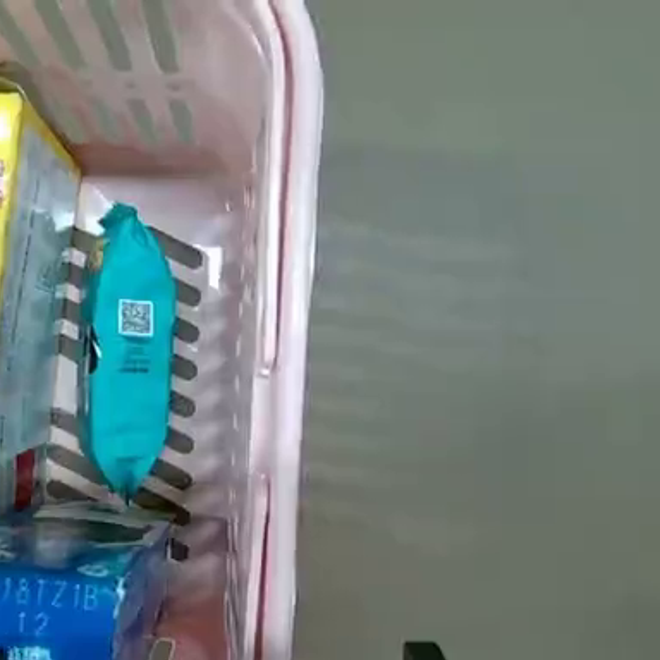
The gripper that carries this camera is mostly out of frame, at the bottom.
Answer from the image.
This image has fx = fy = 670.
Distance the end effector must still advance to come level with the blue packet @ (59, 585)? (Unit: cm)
0.7 cm.

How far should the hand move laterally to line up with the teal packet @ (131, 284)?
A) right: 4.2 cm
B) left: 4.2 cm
B

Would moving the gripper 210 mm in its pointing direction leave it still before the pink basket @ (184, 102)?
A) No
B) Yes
A

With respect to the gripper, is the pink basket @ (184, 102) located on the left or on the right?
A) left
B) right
A

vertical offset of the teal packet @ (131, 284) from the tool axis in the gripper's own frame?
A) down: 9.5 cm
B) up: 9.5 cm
B

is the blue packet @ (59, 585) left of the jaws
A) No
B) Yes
B

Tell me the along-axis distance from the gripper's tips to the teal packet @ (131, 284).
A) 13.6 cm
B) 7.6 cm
A

